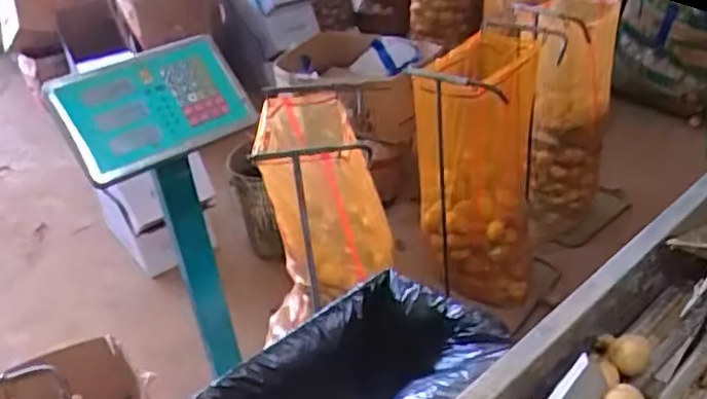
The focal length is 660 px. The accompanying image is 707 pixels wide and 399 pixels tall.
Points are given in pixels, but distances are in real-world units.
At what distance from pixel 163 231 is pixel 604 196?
1310mm

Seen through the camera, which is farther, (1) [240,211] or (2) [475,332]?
(1) [240,211]

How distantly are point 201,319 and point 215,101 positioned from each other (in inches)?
16.41

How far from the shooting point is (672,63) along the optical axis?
7.637 feet

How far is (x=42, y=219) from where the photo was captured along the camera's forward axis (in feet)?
8.204

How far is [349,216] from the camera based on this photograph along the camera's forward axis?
4.434 ft

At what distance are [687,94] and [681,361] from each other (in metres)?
2.050

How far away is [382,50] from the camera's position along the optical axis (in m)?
2.149

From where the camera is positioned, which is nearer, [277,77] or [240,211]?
[240,211]

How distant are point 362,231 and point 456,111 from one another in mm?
362

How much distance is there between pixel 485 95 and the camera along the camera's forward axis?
4.613 feet

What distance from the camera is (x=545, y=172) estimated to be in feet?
6.121

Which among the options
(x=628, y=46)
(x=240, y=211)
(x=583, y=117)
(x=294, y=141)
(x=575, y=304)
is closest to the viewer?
(x=575, y=304)

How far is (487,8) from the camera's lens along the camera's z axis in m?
2.466

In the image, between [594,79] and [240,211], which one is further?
[240,211]

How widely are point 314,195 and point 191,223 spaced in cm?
40.0

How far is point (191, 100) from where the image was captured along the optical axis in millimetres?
894

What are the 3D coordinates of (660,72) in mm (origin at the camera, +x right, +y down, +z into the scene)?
(1108, -458, 2368)

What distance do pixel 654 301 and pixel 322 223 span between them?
770mm

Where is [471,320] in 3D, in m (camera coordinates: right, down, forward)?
(0.156, 0.160, 0.871)

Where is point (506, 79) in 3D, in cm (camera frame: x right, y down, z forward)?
(34.6, -27.2, 148.8)

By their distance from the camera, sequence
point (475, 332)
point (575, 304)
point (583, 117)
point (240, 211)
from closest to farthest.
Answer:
point (575, 304) < point (475, 332) < point (583, 117) < point (240, 211)

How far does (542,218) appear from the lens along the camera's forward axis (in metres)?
1.934
